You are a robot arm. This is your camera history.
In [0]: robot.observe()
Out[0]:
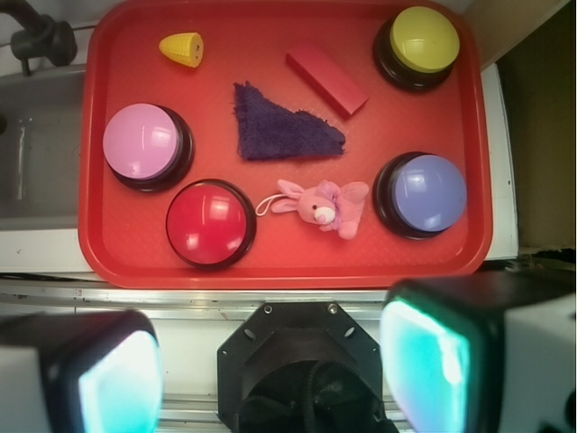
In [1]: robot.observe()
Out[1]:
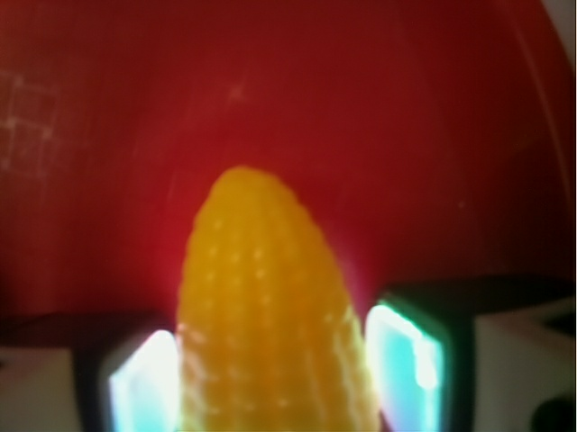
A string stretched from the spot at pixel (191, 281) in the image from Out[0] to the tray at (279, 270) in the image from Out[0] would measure 85 millimetres.
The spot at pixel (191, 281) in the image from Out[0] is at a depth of 283 millimetres.
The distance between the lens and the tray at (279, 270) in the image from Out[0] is 290 millimetres.
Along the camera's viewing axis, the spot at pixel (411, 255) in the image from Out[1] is 66 millimetres out.
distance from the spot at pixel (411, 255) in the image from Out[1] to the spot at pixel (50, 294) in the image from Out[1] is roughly 82 millimetres
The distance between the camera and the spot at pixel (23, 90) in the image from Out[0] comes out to 312 millimetres.
